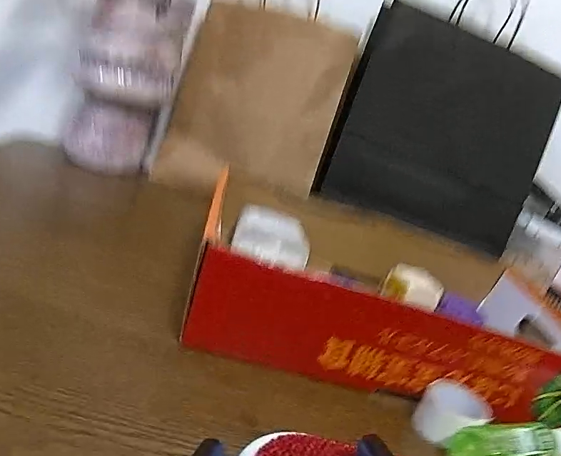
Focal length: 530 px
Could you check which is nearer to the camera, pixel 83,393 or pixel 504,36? pixel 83,393
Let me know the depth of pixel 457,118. 0.624 m
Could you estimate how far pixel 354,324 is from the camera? 0.319 m
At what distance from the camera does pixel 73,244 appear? 0.410 m
